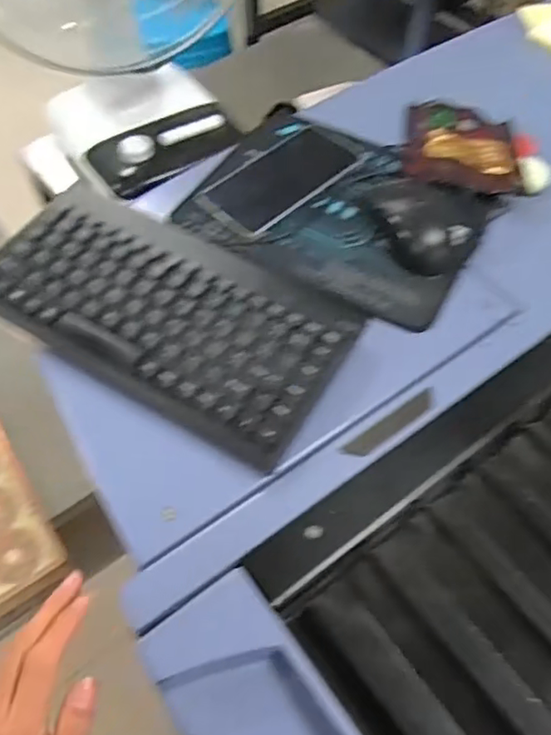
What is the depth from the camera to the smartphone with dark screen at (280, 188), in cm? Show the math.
Edge pixels: (219, 219), (345, 144)
Physical size parallel to the image plane ≈ 14.0 cm
Size in pixels = √((345 - 219)² + (219 - 144)²) = 147 px
Focal length ≈ 600 px
Depth = focal length × physical size / size in pixels = 600 × 14.0 / 147 = 57.1 cm
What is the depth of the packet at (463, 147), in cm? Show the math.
Edge pixels: (403, 149), (521, 174)
Physical size parallel to the image plane ≈ 12.4 cm
Size in pixels = √((521 - 403)² + (174 - 149)²) = 121 px
Depth = focal length × physical size / size in pixels = 600 × 12.4 / 121 = 61.5 cm
